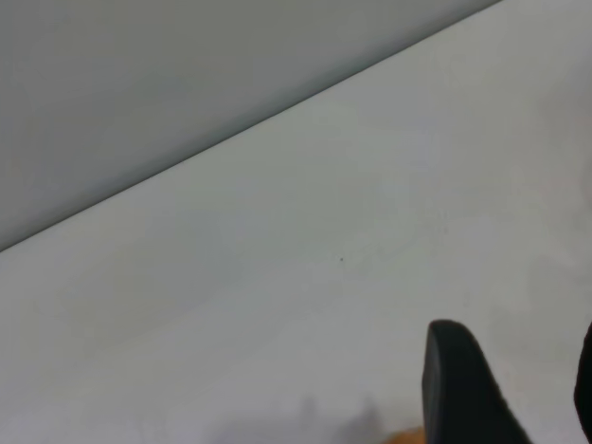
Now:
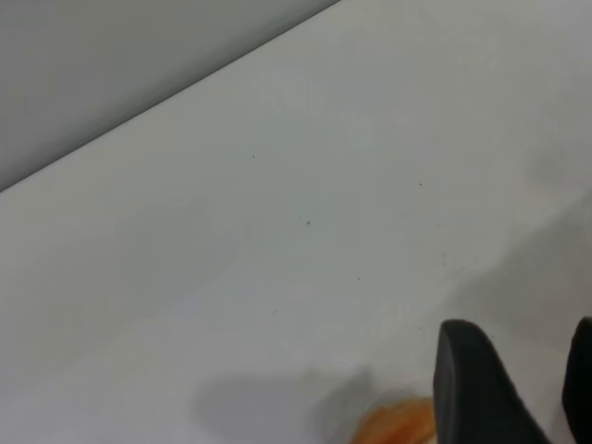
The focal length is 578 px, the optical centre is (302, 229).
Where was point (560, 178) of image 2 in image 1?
[578, 232]
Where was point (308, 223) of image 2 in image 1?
[340, 260]
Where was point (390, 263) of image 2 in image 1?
[415, 301]
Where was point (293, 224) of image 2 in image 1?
[327, 260]
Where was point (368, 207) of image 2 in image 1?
[397, 248]
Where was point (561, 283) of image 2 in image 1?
[575, 329]
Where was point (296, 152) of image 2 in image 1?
[333, 194]
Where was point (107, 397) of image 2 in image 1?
[150, 409]
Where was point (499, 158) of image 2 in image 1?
[521, 210]
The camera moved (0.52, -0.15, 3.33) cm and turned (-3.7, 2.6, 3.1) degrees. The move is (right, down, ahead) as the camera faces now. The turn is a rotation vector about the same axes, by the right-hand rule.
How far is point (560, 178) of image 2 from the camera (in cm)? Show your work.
Match in image 1: (578, 232)
Lens distortion: small
Corrected for the turn = (578, 232) rotated by (3.7, -2.6, -3.1) degrees = (546, 181)
Disparity in x = 546 - 560 = -14 px
Pixels from centre = 546 - 302 = 244 px
Depth = (focal length * move right - pixels from centre * move ahead) / disparity = (578 * 0.52 - 244 * 3.33) / (-14) = (300.56 - 812.52) / (-14) = -511.96 / (-14) = 36.6 cm
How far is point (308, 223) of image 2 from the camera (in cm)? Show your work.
Match in image 1: (340, 260)
Lens distortion: small
Corrected for the turn = (340, 260) rotated by (3.7, -2.6, -3.1) degrees = (314, 221)
Disparity in x = 314 - 308 = 6 px, too small to triangulate
Depth ~ 35.3 cm
